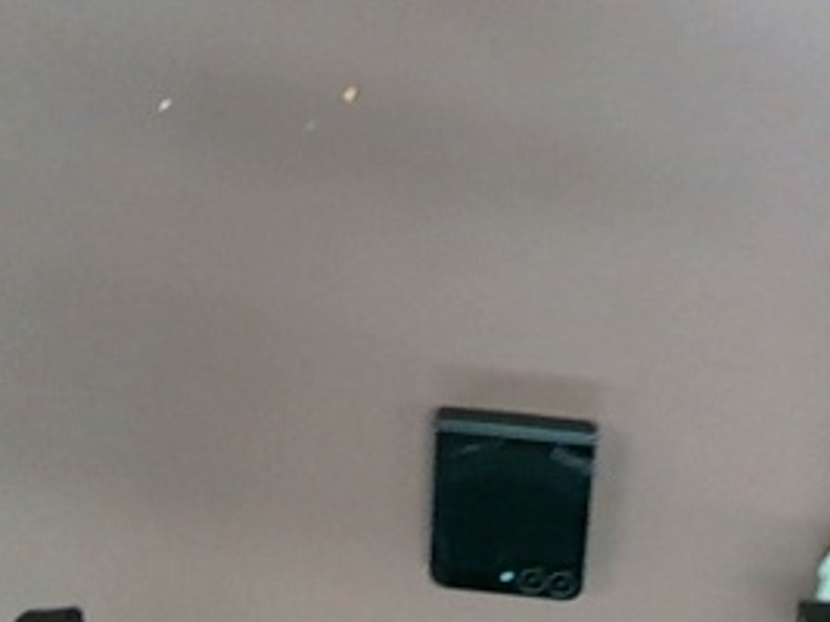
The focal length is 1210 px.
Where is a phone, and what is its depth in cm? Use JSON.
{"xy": [511, 505], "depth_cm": 53.6}
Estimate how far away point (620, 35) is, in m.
0.487
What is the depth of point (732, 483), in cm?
53.2
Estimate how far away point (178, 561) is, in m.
0.567
